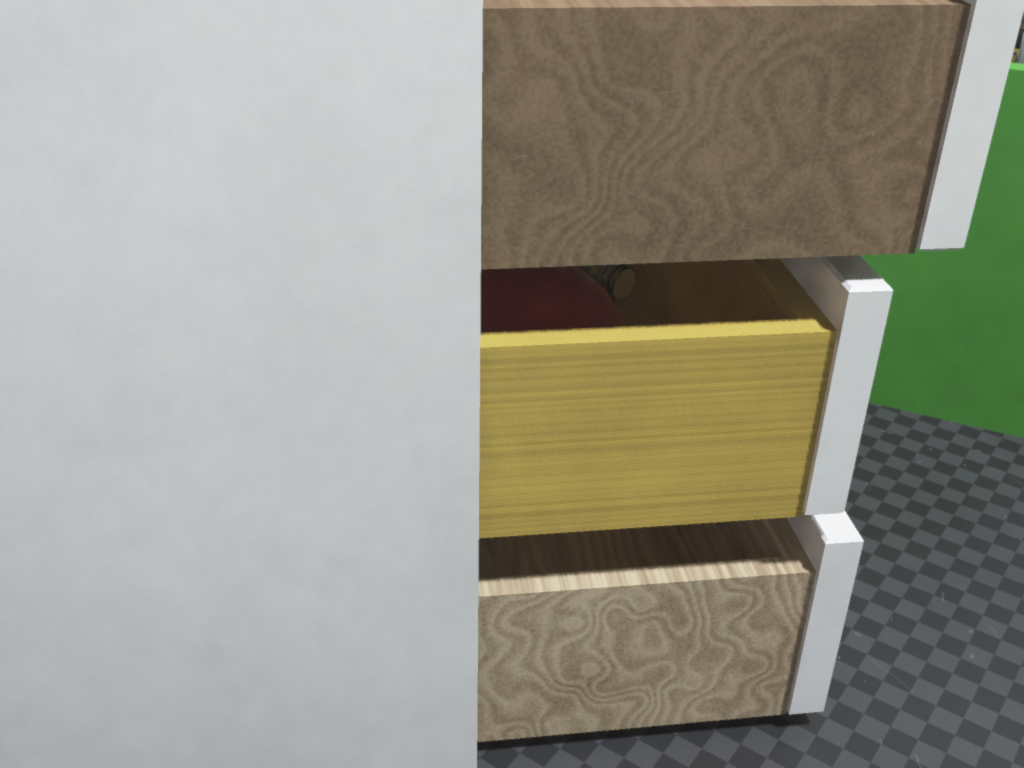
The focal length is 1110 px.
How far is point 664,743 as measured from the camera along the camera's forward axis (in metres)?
0.37

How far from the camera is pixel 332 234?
0.25 meters

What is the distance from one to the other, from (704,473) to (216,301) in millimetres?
143

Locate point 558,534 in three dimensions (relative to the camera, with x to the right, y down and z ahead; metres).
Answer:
(0.019, 0.060, 0.446)

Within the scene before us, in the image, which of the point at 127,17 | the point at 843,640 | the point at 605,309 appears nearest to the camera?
the point at 127,17

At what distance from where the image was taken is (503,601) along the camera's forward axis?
329 millimetres

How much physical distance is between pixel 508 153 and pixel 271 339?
0.231 feet

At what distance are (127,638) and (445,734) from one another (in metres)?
0.10

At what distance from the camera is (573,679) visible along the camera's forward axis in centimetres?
35.0

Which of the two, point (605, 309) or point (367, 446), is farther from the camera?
point (605, 309)

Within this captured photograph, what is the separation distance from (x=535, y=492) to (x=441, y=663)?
59 millimetres

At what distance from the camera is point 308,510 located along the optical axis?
28.8cm

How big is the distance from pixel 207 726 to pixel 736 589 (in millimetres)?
162

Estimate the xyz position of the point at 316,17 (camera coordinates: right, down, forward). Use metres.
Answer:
(-0.040, -0.074, 0.225)

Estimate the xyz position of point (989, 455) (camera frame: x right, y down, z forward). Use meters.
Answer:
(0.223, 0.033, 0.517)

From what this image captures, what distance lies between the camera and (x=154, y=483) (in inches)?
10.93

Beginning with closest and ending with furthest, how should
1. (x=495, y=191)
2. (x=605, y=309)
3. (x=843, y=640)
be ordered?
(x=495, y=191)
(x=605, y=309)
(x=843, y=640)

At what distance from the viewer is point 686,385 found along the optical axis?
0.977 ft

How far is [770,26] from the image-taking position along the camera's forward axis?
0.25 metres

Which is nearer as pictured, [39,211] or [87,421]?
[39,211]

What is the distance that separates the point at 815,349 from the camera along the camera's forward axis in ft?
0.97

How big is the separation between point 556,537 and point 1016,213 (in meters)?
0.25

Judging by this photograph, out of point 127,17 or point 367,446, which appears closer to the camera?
point 127,17
